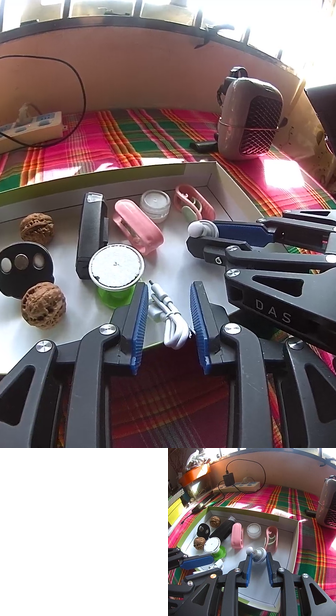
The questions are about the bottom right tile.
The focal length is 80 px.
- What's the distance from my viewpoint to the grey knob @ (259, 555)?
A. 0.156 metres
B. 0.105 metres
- B
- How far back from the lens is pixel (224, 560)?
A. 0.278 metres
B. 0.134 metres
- B
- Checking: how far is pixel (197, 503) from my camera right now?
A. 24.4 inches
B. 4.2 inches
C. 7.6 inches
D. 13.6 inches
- D
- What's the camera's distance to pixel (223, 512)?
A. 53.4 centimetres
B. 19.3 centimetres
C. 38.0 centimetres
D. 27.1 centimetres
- B
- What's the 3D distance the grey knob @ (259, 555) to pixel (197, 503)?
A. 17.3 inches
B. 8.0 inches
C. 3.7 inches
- A
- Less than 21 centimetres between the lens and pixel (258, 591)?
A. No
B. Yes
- B
